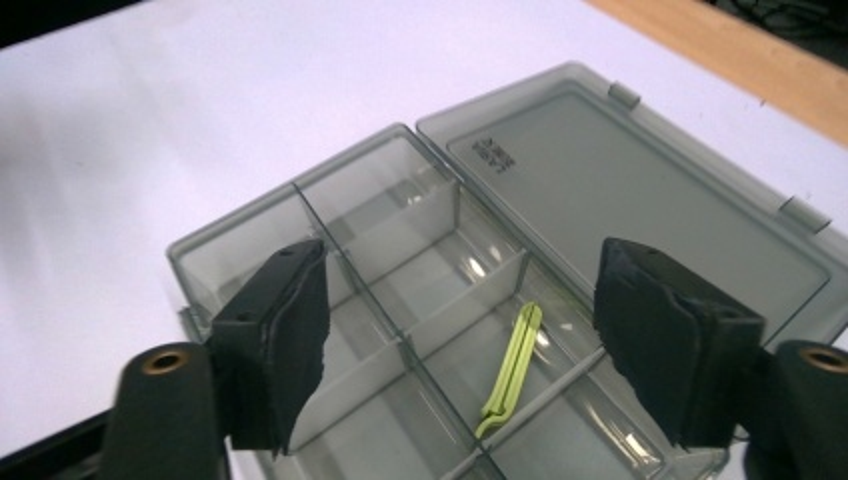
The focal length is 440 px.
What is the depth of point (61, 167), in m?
0.285
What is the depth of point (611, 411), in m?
0.185
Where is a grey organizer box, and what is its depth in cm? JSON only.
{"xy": [463, 213], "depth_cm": 22.5}
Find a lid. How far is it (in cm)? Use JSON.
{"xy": [591, 173], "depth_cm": 24.8}
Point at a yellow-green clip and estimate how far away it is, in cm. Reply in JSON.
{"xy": [499, 409], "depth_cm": 18.5}
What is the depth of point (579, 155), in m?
0.255
